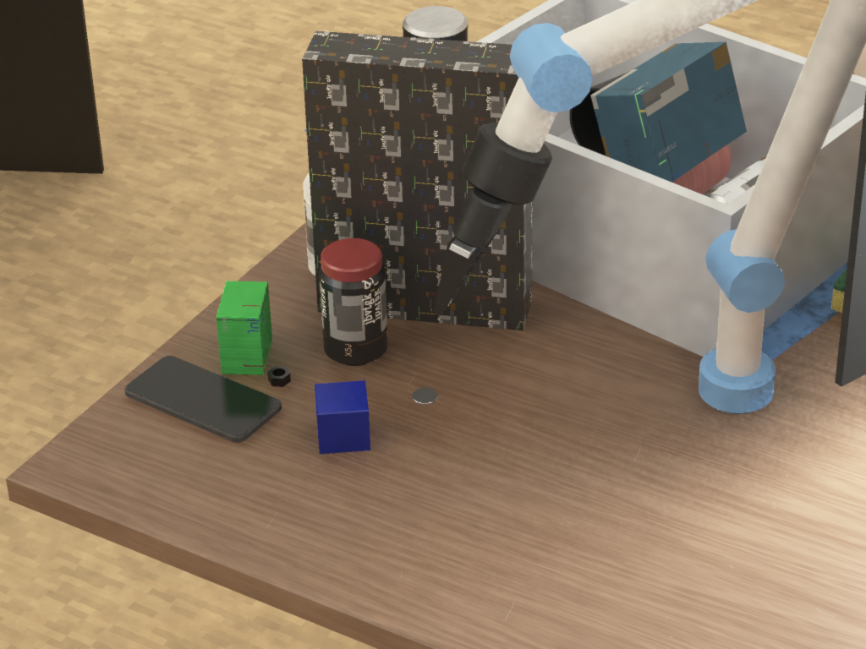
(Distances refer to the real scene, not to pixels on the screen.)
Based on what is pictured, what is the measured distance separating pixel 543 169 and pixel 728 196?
0.359m

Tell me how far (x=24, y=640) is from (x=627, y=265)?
1317 millimetres

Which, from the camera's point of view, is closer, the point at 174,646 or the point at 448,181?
the point at 448,181

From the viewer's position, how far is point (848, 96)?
2.219m

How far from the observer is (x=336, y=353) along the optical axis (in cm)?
210.5

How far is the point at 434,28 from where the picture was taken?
2.449 m

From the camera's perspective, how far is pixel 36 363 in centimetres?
361.7

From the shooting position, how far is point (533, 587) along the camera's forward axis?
1.849 m

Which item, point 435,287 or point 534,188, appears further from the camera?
point 435,287

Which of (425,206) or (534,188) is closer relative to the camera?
(534,188)

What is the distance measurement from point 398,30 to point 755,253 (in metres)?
2.689

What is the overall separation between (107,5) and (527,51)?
9.886ft

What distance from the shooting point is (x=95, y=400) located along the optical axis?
3.532 m

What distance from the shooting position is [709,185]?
231.6 cm

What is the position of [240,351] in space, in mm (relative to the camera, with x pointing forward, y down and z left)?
(2089, 25, 184)

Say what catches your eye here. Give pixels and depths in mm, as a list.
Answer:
- box (409, 167): 2071 mm

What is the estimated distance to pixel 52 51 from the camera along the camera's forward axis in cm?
396.4

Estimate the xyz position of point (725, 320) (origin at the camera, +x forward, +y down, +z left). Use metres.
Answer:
(2.002, -0.003, -0.268)
